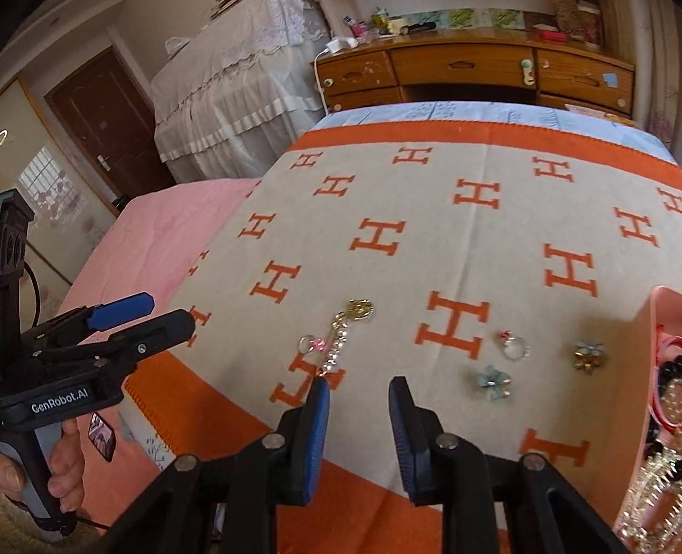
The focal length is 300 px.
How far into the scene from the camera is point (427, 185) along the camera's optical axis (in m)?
0.295

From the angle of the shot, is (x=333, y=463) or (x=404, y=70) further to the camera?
(x=404, y=70)

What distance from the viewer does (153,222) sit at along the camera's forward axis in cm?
100.5

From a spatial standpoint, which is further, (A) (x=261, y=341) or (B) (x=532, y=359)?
(A) (x=261, y=341)

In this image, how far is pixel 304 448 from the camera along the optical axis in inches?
2.84

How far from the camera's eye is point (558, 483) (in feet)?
0.146

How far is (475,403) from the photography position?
15.2 cm

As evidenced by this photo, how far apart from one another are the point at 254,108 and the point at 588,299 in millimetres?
1435

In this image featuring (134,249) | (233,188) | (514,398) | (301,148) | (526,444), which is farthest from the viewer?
(134,249)

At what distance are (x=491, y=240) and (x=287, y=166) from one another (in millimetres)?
347

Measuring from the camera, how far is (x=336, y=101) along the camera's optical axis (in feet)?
3.549

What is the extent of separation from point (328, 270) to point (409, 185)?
0.439 feet

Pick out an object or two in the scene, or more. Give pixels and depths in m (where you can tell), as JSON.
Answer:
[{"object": "H-patterned blanket", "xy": [453, 218], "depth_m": 0.252}, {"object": "clear ring", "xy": [514, 348]}, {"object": "pink-stone ring", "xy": [309, 345]}, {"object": "pearl brooch pin", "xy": [343, 338], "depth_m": 0.215}]

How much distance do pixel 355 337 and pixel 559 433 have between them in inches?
6.19

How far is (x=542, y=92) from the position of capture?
2.082 feet

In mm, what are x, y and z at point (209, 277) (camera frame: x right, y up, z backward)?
(-162, 2, -337)

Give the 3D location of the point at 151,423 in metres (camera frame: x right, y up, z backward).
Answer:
(-0.203, -0.146, -0.233)

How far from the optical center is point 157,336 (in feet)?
0.444
